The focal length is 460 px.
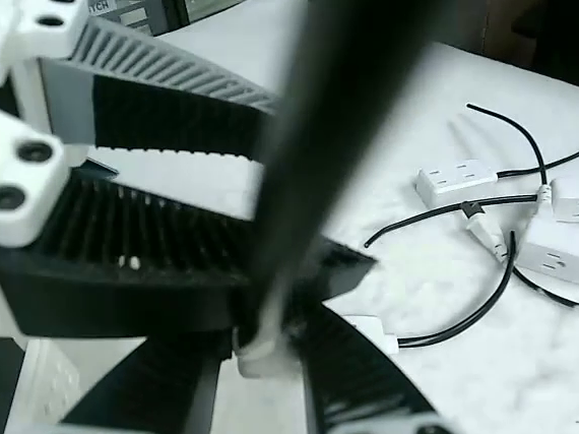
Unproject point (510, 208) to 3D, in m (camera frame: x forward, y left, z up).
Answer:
(0.339, -0.162, 0.006)

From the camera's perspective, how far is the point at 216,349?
0.353ft

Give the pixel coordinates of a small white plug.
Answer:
(268, 364)

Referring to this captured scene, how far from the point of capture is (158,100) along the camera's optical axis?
104 mm

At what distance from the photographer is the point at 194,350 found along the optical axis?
0.333 feet

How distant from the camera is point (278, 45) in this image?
0.585 meters

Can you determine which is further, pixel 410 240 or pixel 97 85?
pixel 410 240

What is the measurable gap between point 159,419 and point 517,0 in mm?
1027

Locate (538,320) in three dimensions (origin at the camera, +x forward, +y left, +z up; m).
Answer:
(0.271, -0.147, -0.061)

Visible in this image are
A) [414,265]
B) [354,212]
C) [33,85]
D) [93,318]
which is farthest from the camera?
[354,212]

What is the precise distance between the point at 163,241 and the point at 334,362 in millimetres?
47

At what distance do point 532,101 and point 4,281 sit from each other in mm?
475

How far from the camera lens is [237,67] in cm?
54.8

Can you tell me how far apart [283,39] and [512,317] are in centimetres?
45.6

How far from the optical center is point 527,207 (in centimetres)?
33.8

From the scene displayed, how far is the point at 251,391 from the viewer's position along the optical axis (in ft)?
0.827

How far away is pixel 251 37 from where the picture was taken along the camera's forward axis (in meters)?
0.607

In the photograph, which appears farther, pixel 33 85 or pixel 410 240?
pixel 410 240
